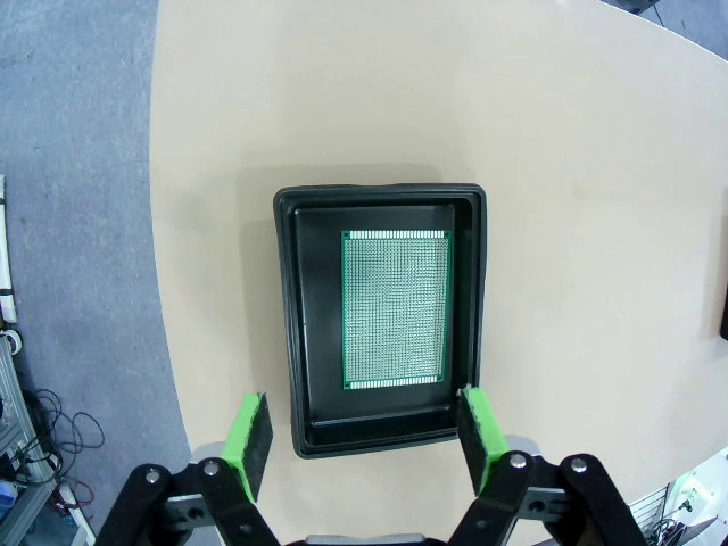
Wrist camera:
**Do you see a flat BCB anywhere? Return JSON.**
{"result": true}

